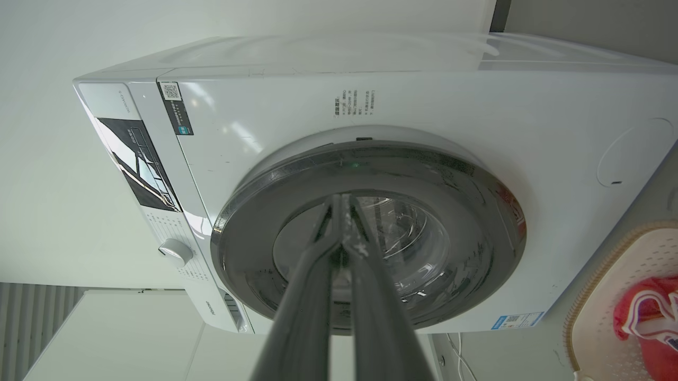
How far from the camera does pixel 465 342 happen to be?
1098 millimetres

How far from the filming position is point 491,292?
1.607 ft

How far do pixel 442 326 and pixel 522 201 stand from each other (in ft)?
1.215

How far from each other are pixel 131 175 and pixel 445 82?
45.0cm

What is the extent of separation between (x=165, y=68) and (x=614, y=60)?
25.92 inches

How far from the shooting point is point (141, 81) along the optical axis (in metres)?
0.309

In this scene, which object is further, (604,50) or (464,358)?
(464,358)

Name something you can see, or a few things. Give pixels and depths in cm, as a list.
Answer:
- basket (599, 317): 40.3 cm

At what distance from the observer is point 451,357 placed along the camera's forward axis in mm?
1256

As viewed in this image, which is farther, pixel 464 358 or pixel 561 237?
pixel 464 358

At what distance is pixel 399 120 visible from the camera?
0.336 metres

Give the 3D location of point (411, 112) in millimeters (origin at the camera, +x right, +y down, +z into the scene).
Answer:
(97, -98, 333)

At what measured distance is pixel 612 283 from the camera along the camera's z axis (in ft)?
1.225

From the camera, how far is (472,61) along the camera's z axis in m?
0.350

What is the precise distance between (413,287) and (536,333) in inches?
18.20

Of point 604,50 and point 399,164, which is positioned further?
point 604,50

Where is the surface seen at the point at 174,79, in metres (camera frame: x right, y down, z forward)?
(-0.195, -0.132, 0.309)

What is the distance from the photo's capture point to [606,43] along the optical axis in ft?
1.569
